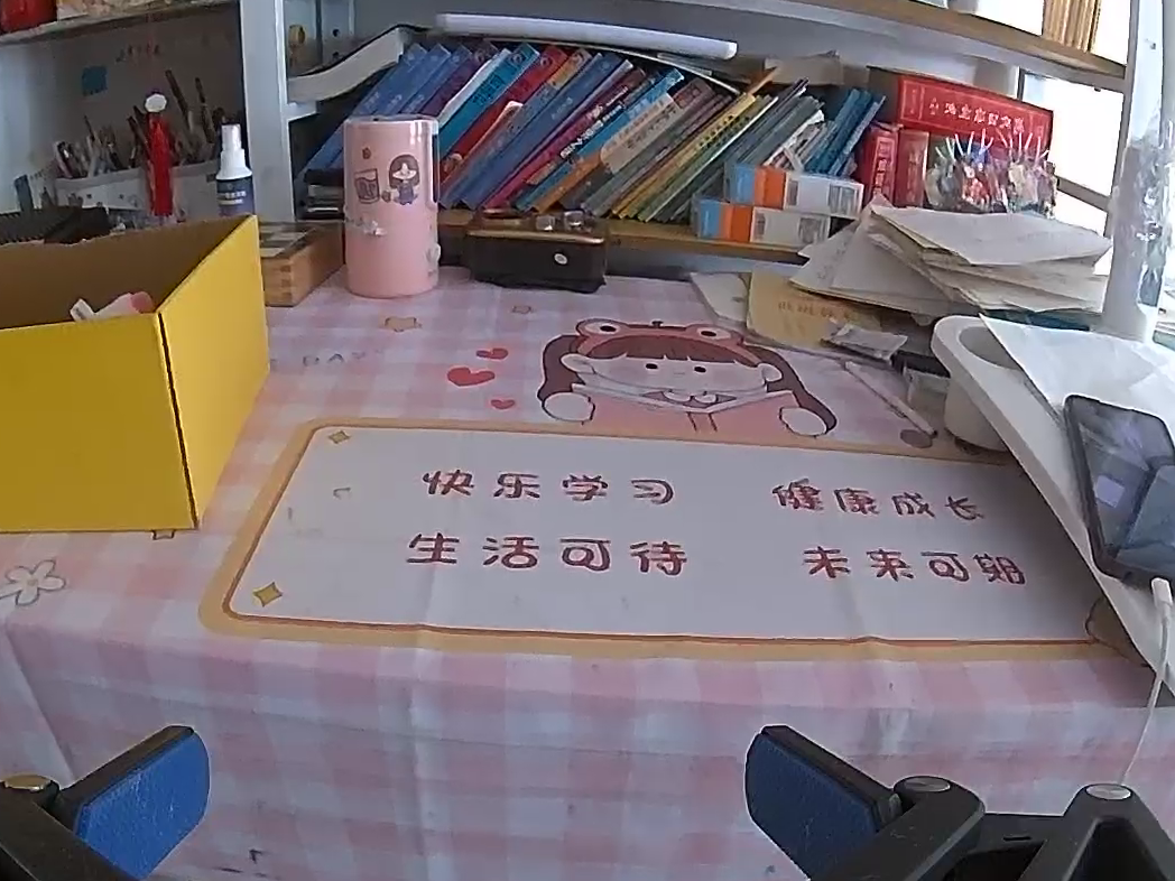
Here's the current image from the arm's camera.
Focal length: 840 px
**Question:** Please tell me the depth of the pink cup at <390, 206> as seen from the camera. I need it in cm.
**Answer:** 68.6

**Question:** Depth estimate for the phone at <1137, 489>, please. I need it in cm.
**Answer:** 34.5

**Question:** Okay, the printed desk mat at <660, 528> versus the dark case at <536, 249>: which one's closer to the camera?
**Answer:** printed desk mat

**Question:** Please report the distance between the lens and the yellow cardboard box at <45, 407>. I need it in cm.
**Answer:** 37.1

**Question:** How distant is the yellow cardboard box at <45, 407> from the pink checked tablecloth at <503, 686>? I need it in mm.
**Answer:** 257

